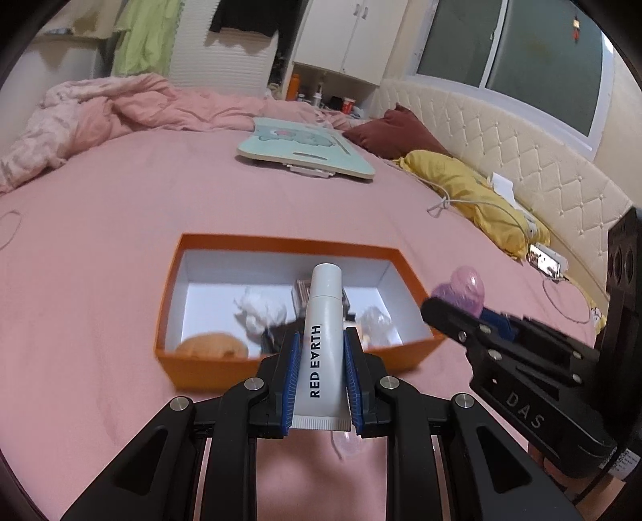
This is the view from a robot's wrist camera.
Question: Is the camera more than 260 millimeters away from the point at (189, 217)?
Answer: yes

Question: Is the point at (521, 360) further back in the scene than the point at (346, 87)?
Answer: no

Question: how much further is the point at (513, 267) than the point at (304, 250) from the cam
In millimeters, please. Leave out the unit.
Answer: 246

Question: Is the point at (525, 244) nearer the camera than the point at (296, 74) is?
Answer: yes

